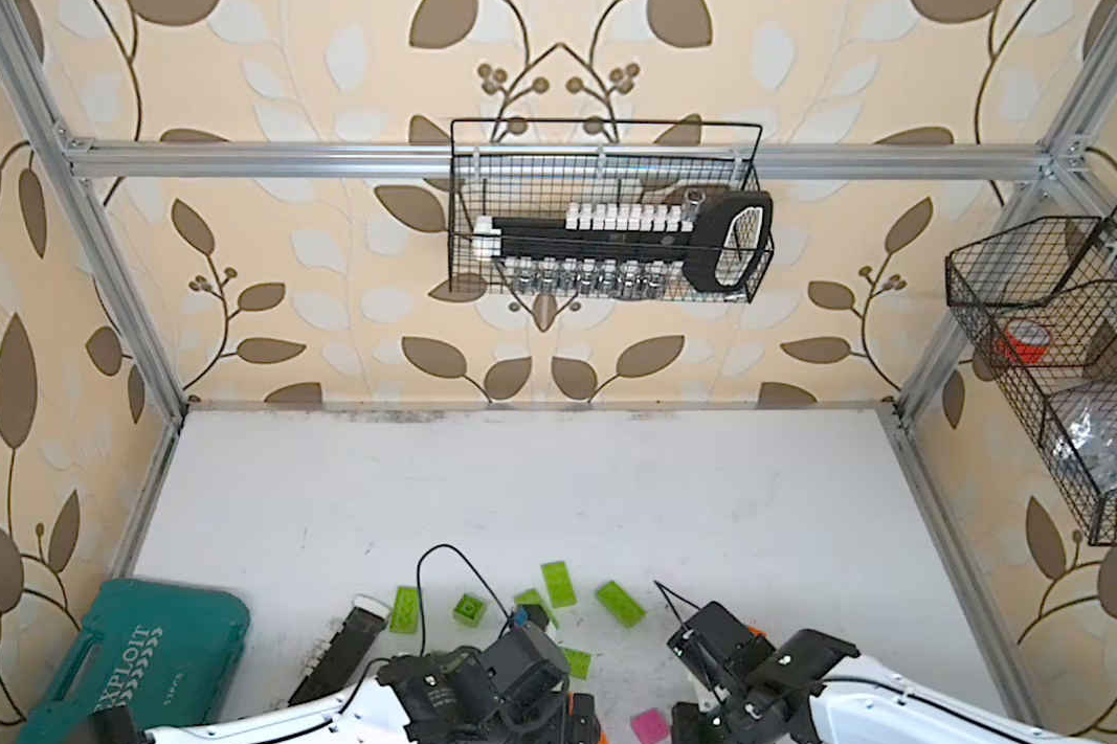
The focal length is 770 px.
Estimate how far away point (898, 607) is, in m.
1.006
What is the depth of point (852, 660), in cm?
59.7
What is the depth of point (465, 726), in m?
0.574
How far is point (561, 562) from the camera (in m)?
1.043
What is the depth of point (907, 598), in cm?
101.6
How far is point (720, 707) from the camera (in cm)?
73.0
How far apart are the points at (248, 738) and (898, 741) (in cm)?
44.0
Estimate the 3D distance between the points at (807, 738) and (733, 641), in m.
0.107
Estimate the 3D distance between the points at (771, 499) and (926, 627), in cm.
25.7
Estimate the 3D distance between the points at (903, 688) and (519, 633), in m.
0.282
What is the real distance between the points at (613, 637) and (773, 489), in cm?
35.1
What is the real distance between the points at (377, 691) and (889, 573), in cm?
77.3
